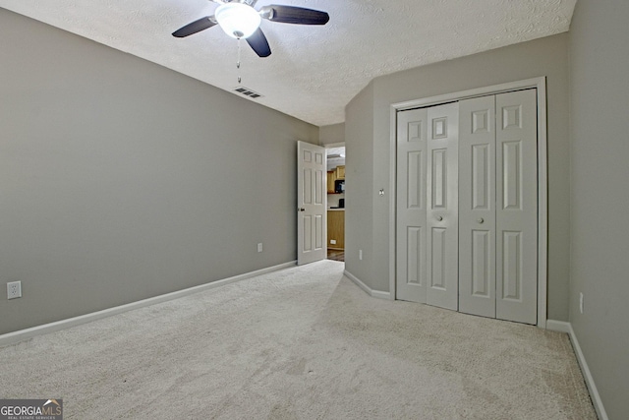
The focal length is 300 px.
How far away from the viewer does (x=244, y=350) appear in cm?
213

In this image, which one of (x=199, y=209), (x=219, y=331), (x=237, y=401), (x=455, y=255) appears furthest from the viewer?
(x=199, y=209)

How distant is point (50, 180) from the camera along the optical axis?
8.00 ft

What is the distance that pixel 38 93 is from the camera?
2.39 metres

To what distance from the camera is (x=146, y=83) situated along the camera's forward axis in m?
3.07

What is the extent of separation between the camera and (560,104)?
97.7 inches

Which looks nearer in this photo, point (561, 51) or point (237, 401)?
point (237, 401)

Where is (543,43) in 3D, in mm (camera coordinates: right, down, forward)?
(1947, -1416, 2533)

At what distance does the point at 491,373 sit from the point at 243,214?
3.27 metres

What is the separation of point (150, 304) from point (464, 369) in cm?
292

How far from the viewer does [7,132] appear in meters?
2.24

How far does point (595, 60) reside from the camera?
1.69 metres

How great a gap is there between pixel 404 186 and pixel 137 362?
2.79 meters

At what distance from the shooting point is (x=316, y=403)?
1551mm

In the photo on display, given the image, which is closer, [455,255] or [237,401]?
[237,401]

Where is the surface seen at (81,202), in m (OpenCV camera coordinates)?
(-2.05, -0.07, 2.61)

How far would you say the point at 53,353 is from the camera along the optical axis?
2096 millimetres

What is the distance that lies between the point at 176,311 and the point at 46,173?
1.62 metres

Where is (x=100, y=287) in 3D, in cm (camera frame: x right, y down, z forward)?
(-197, 72, 275)

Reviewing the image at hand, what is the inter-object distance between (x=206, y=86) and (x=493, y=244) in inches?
143

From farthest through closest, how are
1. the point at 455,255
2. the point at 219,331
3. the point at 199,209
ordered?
the point at 199,209 → the point at 455,255 → the point at 219,331

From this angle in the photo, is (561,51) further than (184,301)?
No

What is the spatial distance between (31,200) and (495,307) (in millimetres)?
4039
